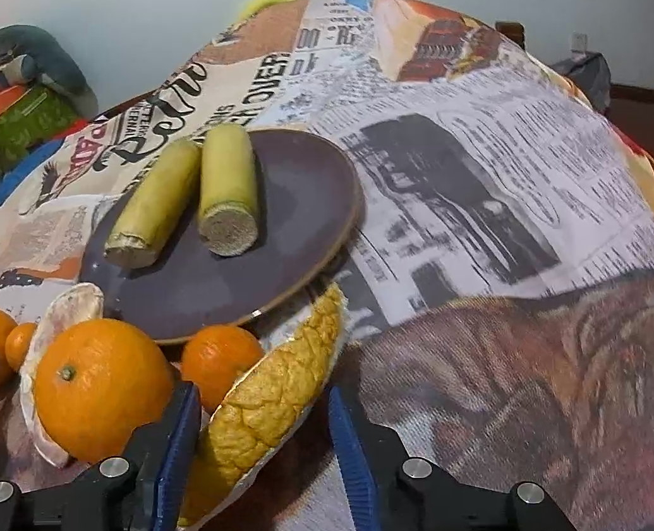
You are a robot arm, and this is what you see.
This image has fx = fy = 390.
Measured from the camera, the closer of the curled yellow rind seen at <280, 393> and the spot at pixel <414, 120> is the curled yellow rind seen at <280, 393>.
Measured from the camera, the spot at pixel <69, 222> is 29.4 centimetres away.
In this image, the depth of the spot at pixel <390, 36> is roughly 47.2 centimetres.
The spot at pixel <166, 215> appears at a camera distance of 23.8 centimetres.
